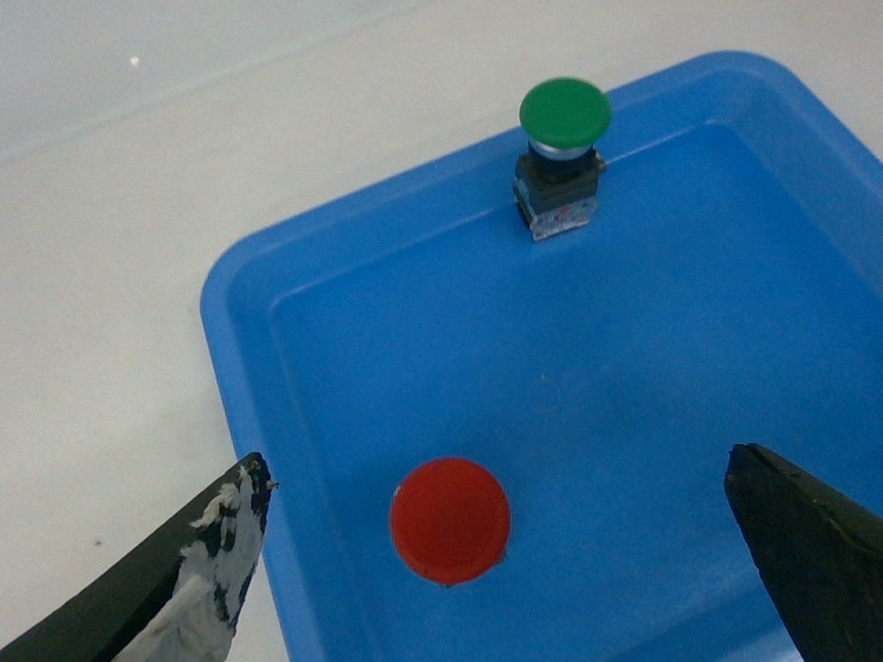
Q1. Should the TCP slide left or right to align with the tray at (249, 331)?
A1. left

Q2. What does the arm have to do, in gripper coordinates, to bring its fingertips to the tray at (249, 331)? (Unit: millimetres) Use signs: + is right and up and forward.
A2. -108, -61, 161

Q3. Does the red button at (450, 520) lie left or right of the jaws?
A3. left

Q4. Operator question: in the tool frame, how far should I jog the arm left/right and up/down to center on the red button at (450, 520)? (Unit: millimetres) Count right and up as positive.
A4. -10, -65

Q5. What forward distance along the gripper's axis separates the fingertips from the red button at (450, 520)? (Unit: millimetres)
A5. 47

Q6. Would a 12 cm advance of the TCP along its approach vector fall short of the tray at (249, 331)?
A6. yes

